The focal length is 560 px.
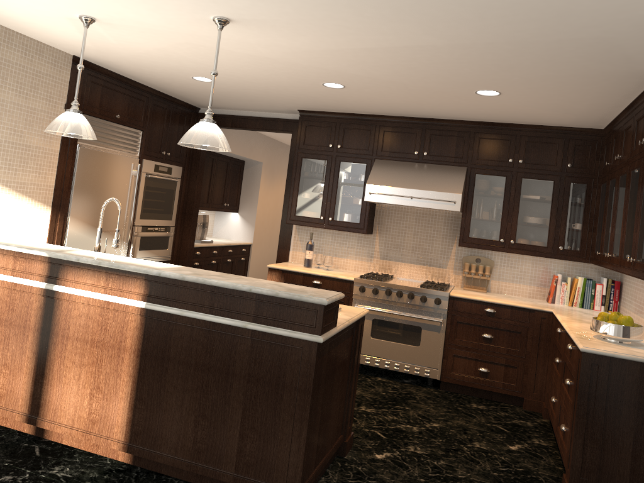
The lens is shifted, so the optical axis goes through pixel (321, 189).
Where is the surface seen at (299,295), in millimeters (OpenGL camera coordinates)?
(-114, -531, -2761)

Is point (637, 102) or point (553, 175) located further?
point (553, 175)

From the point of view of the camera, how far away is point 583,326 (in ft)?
13.5

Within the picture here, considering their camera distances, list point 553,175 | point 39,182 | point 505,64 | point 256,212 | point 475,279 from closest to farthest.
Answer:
point 505,64 → point 39,182 → point 553,175 → point 475,279 → point 256,212

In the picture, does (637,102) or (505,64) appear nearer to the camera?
(505,64)

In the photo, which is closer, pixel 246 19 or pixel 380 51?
pixel 246 19

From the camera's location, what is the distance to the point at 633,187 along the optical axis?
3.85m

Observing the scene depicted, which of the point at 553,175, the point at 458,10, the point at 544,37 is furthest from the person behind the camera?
the point at 553,175

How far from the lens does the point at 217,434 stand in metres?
2.86

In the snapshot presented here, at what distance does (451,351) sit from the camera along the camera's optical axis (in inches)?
202

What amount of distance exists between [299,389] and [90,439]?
1.27 m

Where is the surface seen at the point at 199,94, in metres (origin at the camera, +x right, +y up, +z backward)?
(-1.30, 1.00, -5.89)

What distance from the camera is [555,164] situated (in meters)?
5.28

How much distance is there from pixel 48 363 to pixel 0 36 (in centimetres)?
243

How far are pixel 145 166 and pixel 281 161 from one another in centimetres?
370

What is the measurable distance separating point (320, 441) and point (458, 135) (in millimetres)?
3467

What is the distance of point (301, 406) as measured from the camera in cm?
273

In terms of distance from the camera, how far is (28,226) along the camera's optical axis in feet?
14.8

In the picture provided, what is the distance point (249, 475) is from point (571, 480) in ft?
6.25

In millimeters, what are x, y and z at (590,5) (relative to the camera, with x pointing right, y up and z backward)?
(1221, 833, -2527)

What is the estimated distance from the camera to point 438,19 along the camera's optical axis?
9.59ft

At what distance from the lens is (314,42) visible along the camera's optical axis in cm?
358

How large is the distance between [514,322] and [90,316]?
359 centimetres
